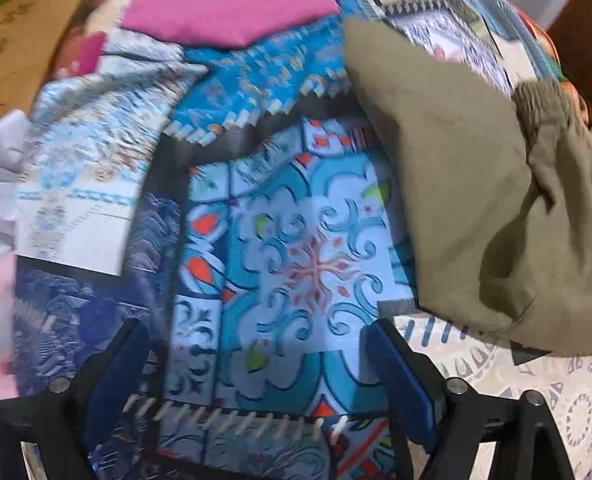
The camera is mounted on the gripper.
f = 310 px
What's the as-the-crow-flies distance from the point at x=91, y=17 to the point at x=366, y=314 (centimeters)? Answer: 45.2 centimeters
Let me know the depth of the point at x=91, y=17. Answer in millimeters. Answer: 251 millimeters
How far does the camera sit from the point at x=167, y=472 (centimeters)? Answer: 11.6 centimeters
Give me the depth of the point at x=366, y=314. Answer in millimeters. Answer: 127 millimeters
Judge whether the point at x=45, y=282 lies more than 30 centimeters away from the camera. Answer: no
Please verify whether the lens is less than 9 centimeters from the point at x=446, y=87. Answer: no
